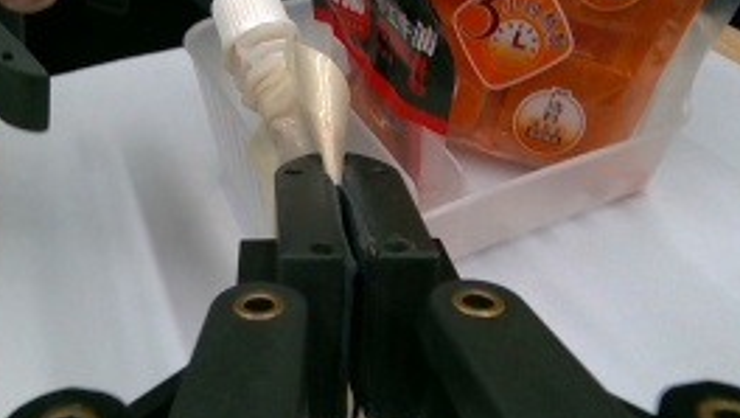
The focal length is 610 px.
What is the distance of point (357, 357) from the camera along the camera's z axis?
0.085 meters

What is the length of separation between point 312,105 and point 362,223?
0.043 metres

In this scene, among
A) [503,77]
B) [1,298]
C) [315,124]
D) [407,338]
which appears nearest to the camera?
[407,338]

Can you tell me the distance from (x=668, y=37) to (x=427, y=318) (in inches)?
11.27

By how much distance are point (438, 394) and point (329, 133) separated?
5.6 cm

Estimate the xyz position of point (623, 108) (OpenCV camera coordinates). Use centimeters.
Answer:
(12.7, -5.2, 32.8)

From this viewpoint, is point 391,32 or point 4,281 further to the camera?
point 4,281

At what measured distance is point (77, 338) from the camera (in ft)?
0.896

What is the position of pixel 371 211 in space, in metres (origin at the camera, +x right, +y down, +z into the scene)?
(0.000, 0.000, 0.092)

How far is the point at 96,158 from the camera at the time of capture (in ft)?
1.188

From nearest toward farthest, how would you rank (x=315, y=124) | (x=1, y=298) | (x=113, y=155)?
(x=315, y=124), (x=1, y=298), (x=113, y=155)

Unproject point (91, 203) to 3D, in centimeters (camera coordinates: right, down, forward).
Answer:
(-16.1, -0.3, 33.5)

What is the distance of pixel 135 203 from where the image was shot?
1.103 ft

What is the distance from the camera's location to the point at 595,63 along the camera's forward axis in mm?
319

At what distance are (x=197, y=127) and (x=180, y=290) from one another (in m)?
0.133

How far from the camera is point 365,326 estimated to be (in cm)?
8.3

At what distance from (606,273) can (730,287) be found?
0.053 metres

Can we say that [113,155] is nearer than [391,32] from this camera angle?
No

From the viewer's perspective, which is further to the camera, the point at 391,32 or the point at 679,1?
the point at 679,1

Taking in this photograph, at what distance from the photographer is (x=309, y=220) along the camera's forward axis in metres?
0.087

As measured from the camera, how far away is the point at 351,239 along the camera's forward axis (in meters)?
0.090

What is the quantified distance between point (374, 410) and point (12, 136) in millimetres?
385

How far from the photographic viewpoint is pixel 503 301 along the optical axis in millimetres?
75
